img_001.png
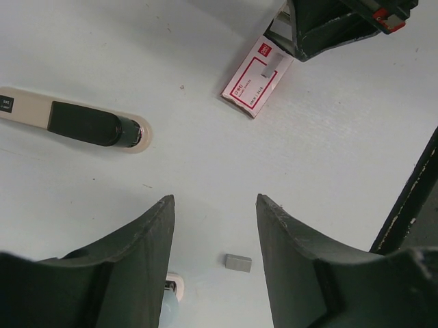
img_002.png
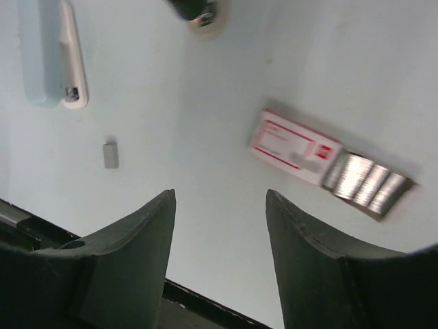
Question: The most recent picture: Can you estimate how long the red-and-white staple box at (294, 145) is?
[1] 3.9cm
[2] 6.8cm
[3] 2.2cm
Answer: [2]

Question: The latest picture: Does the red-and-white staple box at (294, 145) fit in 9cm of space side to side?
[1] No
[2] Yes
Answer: [2]

